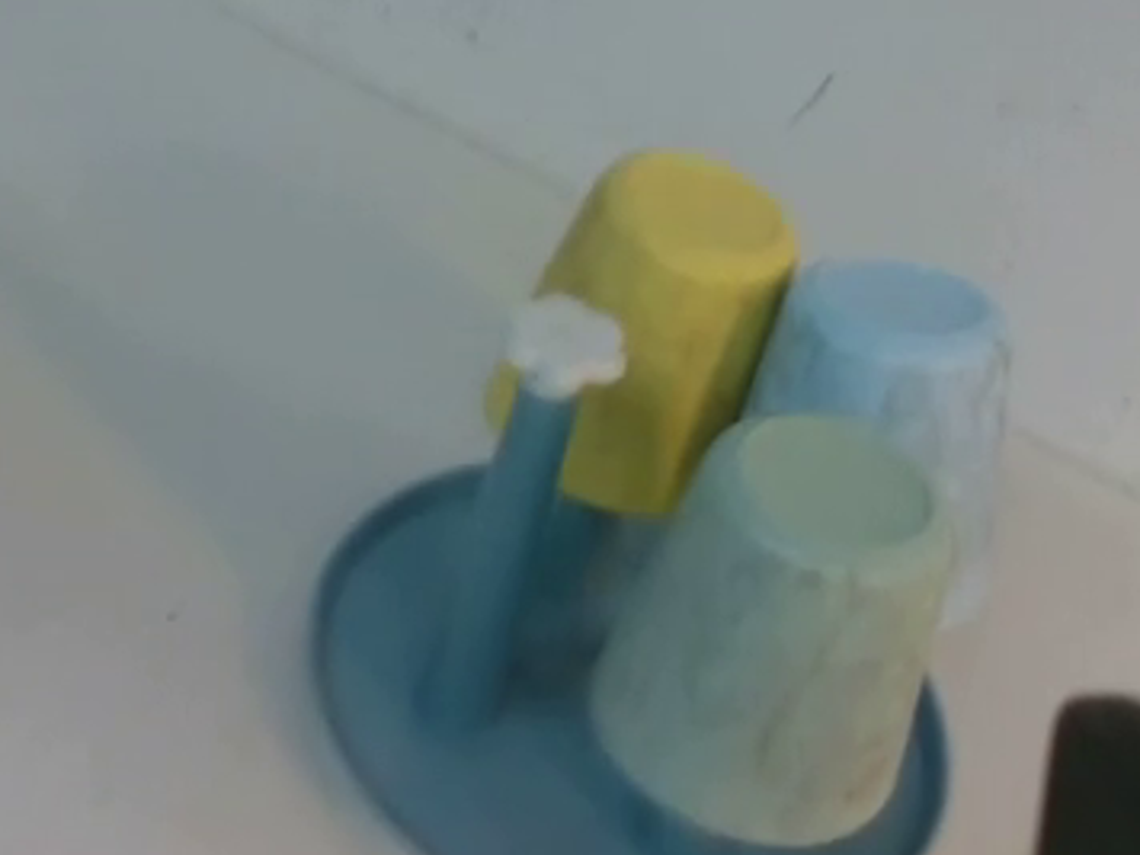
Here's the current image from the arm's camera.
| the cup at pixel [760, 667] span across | 7 cm |
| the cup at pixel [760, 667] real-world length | 10 cm |
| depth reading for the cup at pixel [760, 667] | 43 cm |
